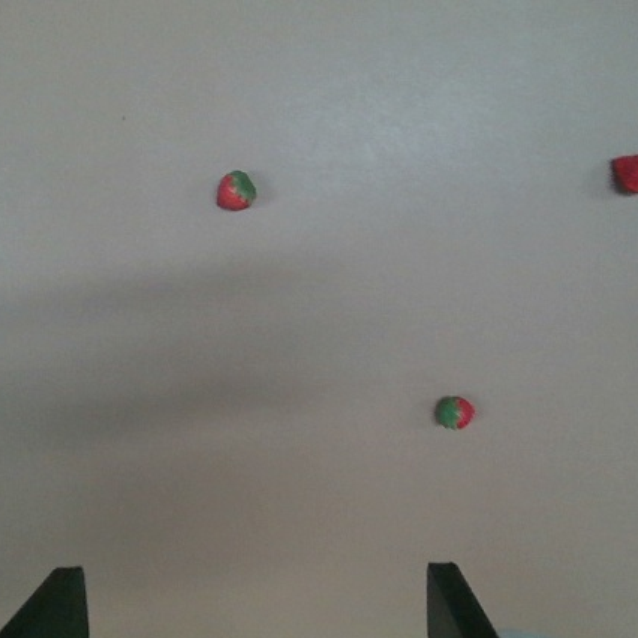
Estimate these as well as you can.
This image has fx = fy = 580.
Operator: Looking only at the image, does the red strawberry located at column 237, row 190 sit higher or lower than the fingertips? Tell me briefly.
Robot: The red strawberry located at column 237, row 190 is higher in the image.
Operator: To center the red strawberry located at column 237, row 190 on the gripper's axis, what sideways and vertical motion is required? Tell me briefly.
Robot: Move 3.5 centimeters to the left and 16.5 centimeters up.
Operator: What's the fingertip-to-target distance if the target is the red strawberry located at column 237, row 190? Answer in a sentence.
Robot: The red strawberry located at column 237, row 190 is located 38.3 centimeters from the end effector's fingertips.
